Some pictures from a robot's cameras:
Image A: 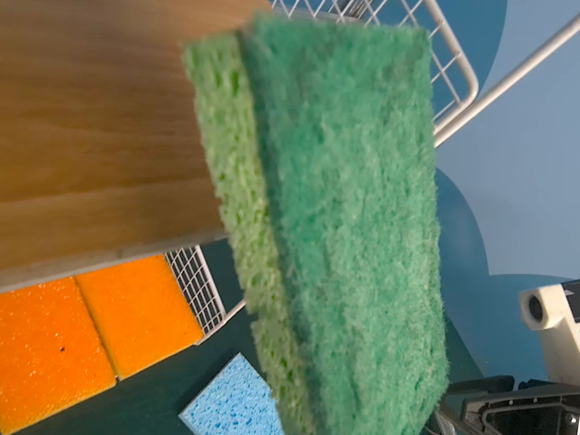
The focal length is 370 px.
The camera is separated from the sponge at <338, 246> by 8.7 centimeters.
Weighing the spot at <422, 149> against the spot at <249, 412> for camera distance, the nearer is the spot at <422, 149>.
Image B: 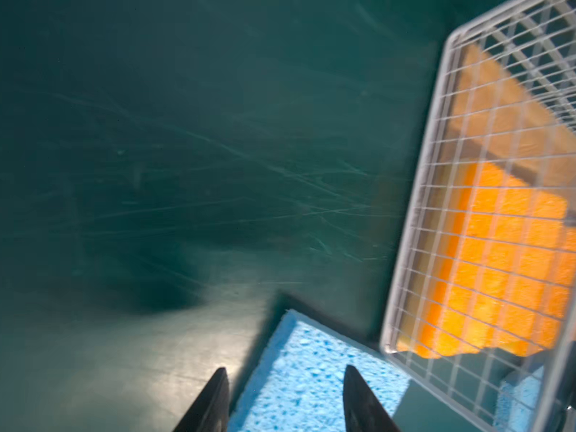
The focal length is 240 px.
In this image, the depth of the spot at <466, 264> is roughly 14.8 centimeters.
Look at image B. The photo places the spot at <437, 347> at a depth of 14.5 centimeters.
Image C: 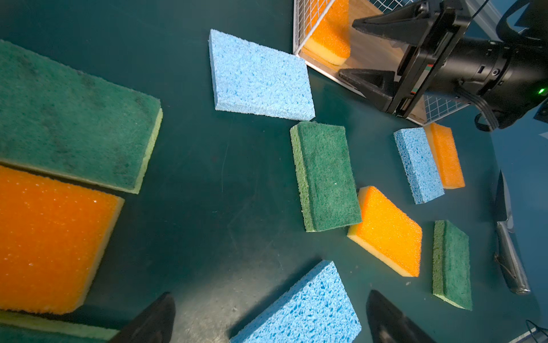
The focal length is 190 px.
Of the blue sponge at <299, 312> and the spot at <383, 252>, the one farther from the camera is the spot at <383, 252>.
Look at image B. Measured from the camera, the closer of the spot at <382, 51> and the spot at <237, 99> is the spot at <237, 99>.
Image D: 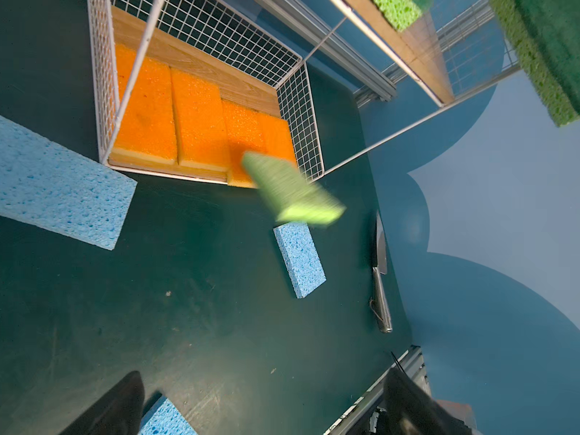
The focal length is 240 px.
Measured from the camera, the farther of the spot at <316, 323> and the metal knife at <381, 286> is the metal knife at <381, 286>.
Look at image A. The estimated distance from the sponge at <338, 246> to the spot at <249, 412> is 31.2 centimeters.
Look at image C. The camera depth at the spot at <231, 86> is 18.7 centimeters.
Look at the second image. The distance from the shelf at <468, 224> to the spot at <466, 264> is 2.3 centimeters.
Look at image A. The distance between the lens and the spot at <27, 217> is 11.1 centimeters.
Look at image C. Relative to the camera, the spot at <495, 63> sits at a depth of 18.2 centimeters.
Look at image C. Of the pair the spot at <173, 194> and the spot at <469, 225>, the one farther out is the spot at <469, 225>.
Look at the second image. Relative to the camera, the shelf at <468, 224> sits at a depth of 14.6 centimeters.
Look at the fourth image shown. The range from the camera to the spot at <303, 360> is 38.6 centimeters.
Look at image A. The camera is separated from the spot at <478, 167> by 54.5 centimeters.
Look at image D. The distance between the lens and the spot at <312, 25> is 47.1 centimeters.
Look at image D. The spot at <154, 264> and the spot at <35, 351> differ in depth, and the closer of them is the spot at <35, 351>.
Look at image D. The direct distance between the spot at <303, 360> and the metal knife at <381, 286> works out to 27.8 centimeters.
